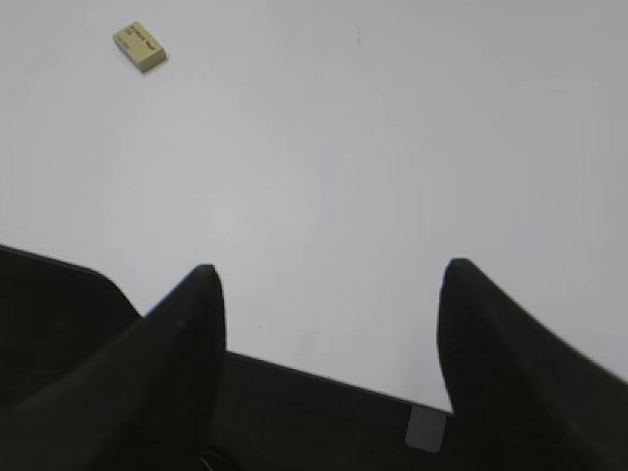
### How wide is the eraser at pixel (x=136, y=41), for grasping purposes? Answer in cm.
2.2 cm.

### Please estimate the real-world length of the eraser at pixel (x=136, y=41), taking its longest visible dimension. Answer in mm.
33 mm.

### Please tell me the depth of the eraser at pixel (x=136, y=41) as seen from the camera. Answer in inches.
15.0 in.

